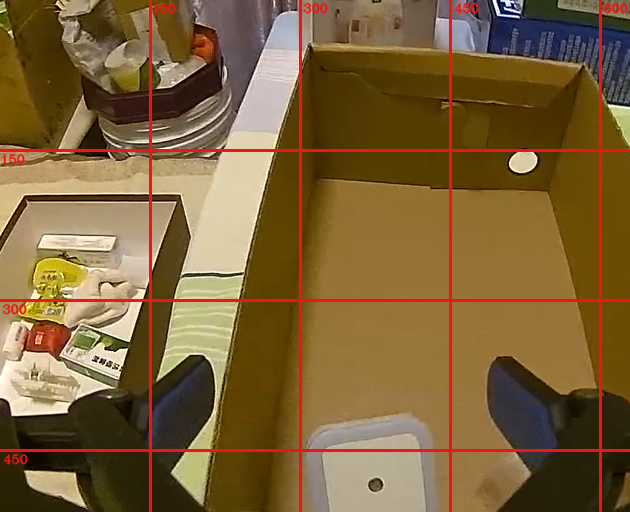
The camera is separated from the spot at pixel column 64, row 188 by 90.2 centimeters.
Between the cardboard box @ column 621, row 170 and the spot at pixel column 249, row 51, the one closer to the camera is the cardboard box @ column 621, row 170.
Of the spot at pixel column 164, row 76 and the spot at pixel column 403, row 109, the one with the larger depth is the spot at pixel column 164, row 76.
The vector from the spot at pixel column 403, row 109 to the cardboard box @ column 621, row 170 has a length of 17.3 centimeters.
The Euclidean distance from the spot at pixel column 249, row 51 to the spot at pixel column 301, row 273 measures 135.3 centimeters.
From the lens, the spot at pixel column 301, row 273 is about 40.8 centimeters away.
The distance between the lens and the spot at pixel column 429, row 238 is 43.3 centimeters.
